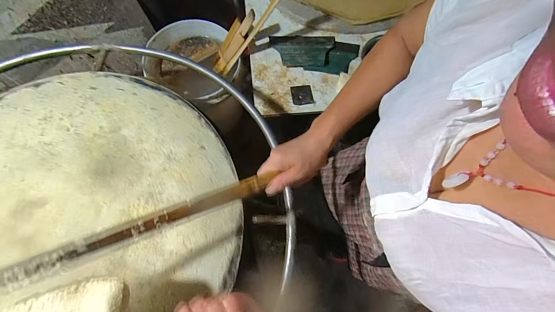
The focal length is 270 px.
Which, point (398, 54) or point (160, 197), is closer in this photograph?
point (398, 54)

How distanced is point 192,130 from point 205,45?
0.474 m

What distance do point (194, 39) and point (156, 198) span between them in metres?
0.610

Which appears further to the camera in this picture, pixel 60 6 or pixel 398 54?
pixel 60 6

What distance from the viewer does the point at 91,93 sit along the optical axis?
0.566m

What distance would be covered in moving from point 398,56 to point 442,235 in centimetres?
26.4

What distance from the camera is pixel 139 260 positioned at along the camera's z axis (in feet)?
1.541

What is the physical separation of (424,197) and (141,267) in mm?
455

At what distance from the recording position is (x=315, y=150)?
411mm

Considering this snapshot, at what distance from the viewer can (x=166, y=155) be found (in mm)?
531

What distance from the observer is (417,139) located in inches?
10.83

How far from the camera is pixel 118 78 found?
58.5 centimetres

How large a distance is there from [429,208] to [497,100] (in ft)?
0.369

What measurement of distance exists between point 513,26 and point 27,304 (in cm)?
57.3

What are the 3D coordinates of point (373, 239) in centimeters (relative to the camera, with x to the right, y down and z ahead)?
(17.5, 15.2, 49.5)

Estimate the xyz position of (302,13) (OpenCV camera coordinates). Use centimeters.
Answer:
(7.9, -44.4, 84.5)

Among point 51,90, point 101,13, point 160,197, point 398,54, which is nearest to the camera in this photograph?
point 398,54

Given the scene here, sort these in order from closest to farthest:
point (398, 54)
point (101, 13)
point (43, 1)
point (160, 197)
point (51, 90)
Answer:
point (398, 54)
point (160, 197)
point (51, 90)
point (43, 1)
point (101, 13)

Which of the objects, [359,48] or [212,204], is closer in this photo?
[212,204]

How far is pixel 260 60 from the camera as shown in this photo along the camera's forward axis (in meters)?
0.816

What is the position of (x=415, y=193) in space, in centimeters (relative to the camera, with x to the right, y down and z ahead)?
(14.1, 3.9, 27.9)

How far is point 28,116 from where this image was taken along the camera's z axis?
55.2 centimetres

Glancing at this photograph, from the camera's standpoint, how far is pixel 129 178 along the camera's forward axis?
51.3cm
